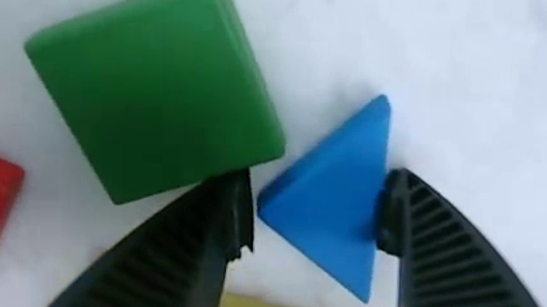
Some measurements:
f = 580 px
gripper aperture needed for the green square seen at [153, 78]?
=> 0.035 meters
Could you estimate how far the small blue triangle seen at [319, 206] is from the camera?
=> 0.117 meters
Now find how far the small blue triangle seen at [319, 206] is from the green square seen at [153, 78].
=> 0.042 meters
